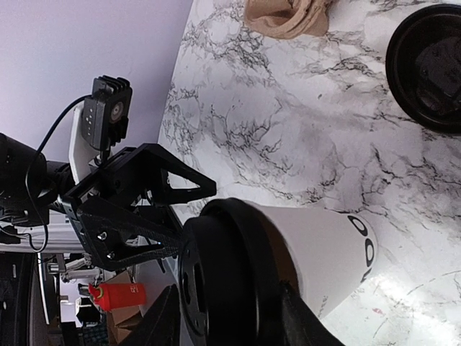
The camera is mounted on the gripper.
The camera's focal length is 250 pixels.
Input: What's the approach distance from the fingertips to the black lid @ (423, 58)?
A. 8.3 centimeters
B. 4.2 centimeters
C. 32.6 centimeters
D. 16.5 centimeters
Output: A
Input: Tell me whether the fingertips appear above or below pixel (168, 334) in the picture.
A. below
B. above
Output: B
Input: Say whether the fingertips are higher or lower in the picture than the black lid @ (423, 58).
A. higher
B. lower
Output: B
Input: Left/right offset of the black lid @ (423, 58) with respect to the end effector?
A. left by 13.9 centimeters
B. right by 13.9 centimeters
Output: B
